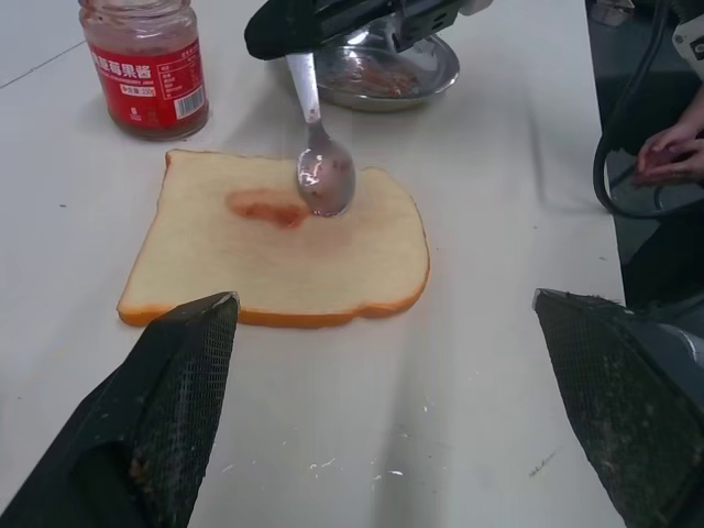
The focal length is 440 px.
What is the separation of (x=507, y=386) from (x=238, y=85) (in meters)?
0.26

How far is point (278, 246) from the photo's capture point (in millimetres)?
212

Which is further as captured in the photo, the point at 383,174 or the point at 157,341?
the point at 383,174

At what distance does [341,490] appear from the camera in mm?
151

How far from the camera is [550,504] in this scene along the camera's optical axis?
0.514 ft

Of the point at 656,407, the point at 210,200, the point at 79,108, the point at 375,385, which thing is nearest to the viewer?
the point at 656,407

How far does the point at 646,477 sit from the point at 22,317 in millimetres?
208

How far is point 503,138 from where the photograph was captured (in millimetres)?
304

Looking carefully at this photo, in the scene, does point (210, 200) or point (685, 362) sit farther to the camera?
point (210, 200)

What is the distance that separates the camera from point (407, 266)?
21.5 centimetres

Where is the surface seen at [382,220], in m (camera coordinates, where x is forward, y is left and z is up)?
(0.233, -0.016, 0.026)

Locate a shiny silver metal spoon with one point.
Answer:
(320, 165)

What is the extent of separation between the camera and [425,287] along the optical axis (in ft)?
0.69

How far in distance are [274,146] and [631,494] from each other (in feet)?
0.80

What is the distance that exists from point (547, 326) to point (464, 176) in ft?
0.62

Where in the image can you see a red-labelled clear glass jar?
[146,68]

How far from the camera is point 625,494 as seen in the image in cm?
7.0

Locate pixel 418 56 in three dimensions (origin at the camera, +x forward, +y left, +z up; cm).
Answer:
(34.4, -5.3, 16.9)

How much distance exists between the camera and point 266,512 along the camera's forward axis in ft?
0.47
